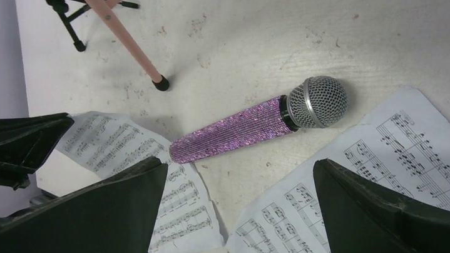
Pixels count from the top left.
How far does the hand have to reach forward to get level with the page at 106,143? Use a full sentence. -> Along the tool axis, the page at 106,143 sits beyond the tool tip by 16.0 cm.
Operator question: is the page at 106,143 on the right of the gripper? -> No.
